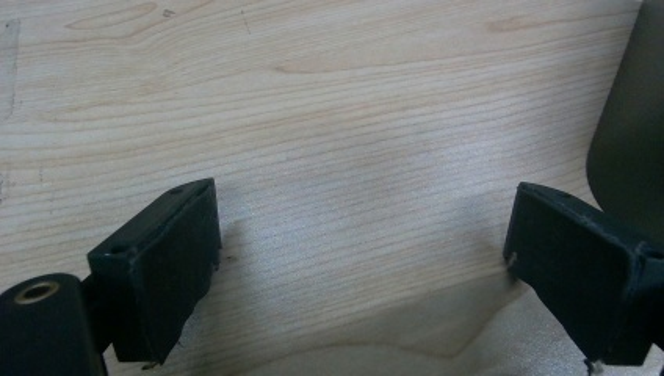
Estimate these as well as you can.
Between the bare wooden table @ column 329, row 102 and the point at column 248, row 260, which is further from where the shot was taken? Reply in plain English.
The bare wooden table @ column 329, row 102 sits farther back.
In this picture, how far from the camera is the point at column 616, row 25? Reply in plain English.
The camera is 17.3 cm from the point at column 616, row 25.
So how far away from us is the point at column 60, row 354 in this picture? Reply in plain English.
It's roughly 4.9 cm from the lens.
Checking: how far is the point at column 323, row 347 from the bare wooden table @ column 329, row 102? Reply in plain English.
10.1 cm or so.
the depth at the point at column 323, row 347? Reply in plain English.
It's roughly 12.2 cm from the lens.
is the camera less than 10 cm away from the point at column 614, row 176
no
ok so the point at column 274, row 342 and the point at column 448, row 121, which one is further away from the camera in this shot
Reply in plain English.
I think the point at column 448, row 121.
